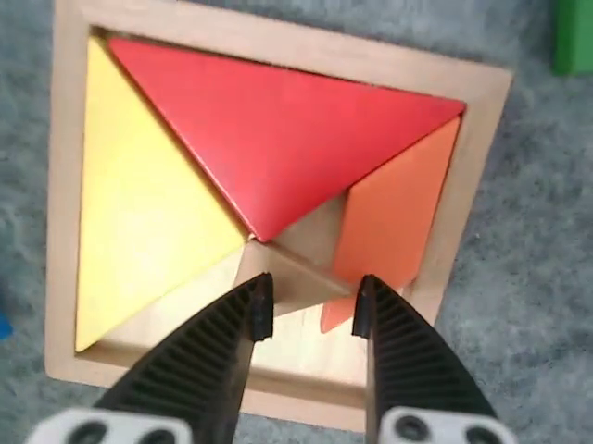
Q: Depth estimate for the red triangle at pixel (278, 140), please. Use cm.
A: approx. 11.6 cm
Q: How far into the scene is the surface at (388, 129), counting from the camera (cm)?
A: approx. 11.5 cm
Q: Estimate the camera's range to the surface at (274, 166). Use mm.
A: approx. 118 mm
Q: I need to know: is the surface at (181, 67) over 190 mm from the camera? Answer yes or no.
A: no
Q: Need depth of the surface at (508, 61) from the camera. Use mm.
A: approx. 119 mm
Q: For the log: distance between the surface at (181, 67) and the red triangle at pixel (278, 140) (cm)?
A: approx. 3.2 cm
